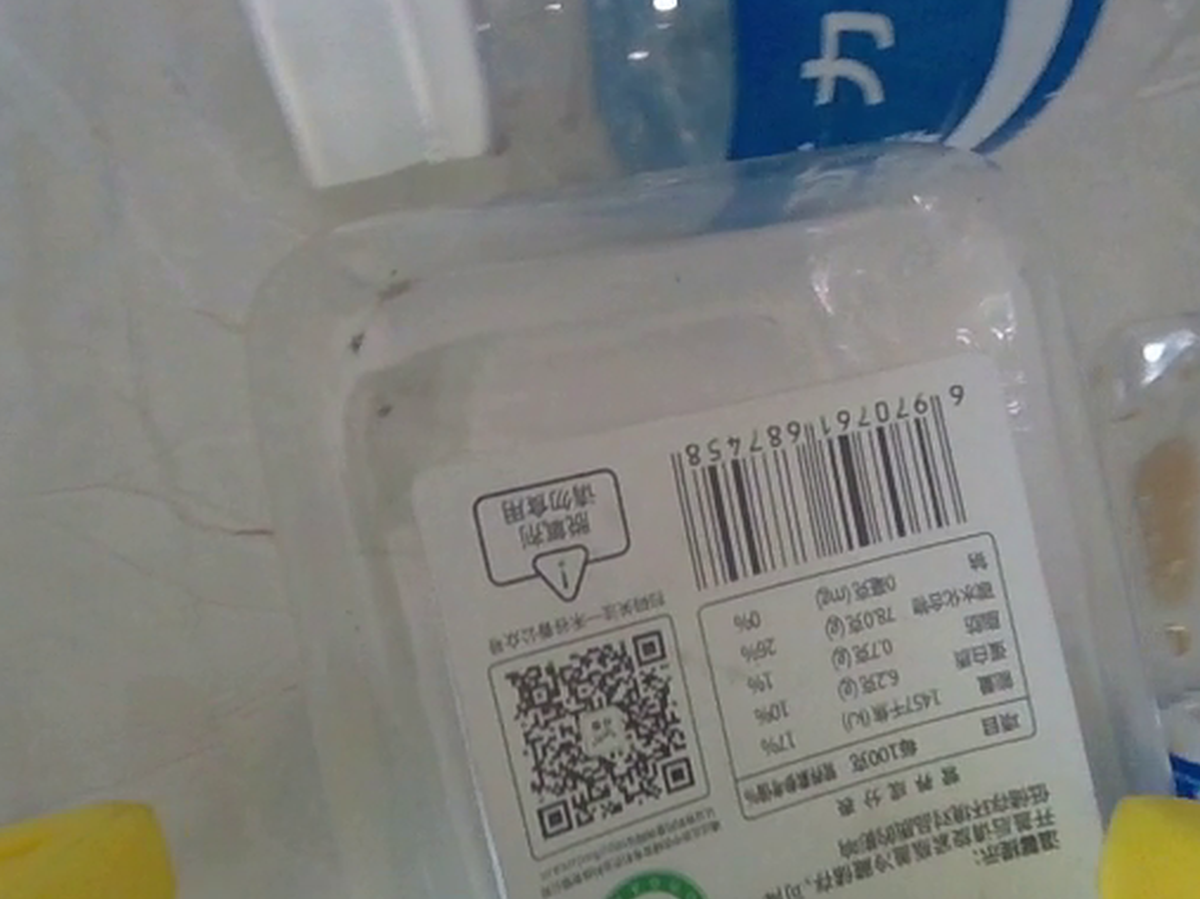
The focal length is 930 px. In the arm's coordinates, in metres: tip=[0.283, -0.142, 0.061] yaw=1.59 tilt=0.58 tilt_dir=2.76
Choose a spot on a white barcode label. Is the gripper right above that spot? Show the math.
White barcode label: pixel (711, 639)
Spot straight below the gripper: (633, 851)
Error right in the picture ≈ 0.005 m
Error up in the picture ≈ 0.021 m
Picture right, in the arm's axes = (cos(yaw), sin(yaw)) = (cos(1.59), sin(1.59)) = (-0.019, 1.000)
Picture up, in the arm's axes = (-sin(yaw), cos(yaw)) = (-1.000, -0.019)
Move = error right · picture right + error up · picture up = 0.005 · (-0.019, 1.000) + 0.021 · (-1.000, -0.019) = (-0.021, 0.005) m
Target = tip + move = (0.283, -0.142) + (-0.021, 0.005) = (0.262, -0.137) m
Length of the move = √((-0.021)² + 0.005²) = 0.022 m
Lined up (within 0.02 m)? 0.022 ≥ 0.02, so no
